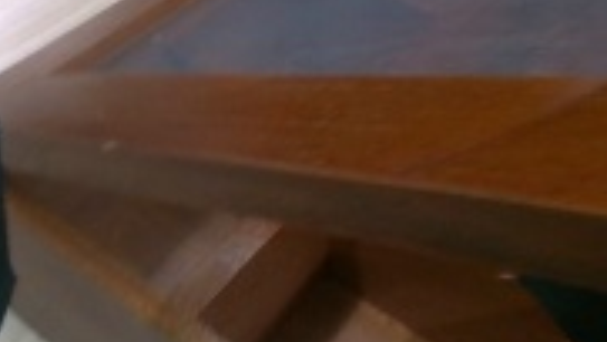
Along the viewing direction, how far away is the point at <447, 273>? Tell me briefly. Approximately 18.6 centimeters.
Can you tell me whether the point at <38, 38> or the point at <578, 306> is closer to the camera? Tell me briefly. It looks like the point at <578, 306> is nearer.
Going by depth from the camera, is the point at <65, 226> the nearer one relative to the point at <357, 186>? (yes/no) No.
What distance separates the point at <350, 333> from the camera? Tell me briefly. 20.0 centimeters from the camera.
please estimate depth for the point at <139, 41>
Tell me briefly. It's 19.9 centimeters away.
Measure the point at <65, 226> to the point at <38, 38>, straight line. Tell me briefly. Approximately 14.5 centimeters.
